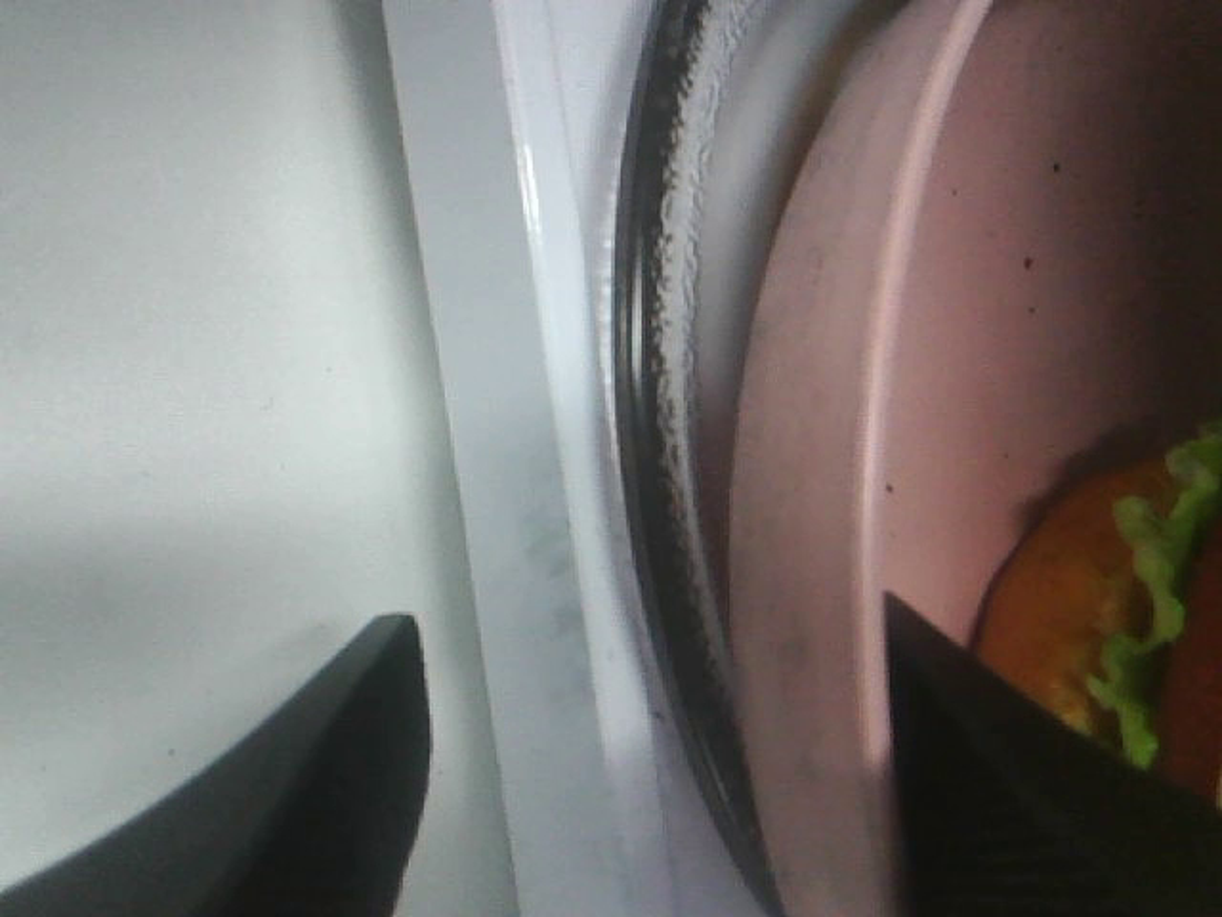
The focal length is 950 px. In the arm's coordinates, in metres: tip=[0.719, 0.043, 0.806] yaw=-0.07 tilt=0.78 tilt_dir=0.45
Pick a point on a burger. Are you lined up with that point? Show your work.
Burger: pixel (1127, 612)
Spot straight below the gripper: (435, 666)
Offset right in the image ≈ 0.073 m
Offset up in the image ≈ 0.011 m
Image right, in the arm's axes = (cos(yaw), sin(yaw)) = (cos(-0.07), sin(-0.07)) = (0.998, -0.070)
Image up, in the arm's axes = (-sin(yaw), cos(yaw)) = (0.070, 0.998)
Move = offset right · image right + offset up · image up = 0.073 · (0.998, -0.070) + 0.011 · (0.070, 0.998) = (0.074, 0.006) m
Goal = tip + move = (0.719, 0.043) + (0.074, 0.006) = (0.793, 0.049) m
Length of the move = √(0.074² + 0.006²) = 0.074 m
Lined up (within 0.02 m)? 0.074 ≥ 0.02, so no
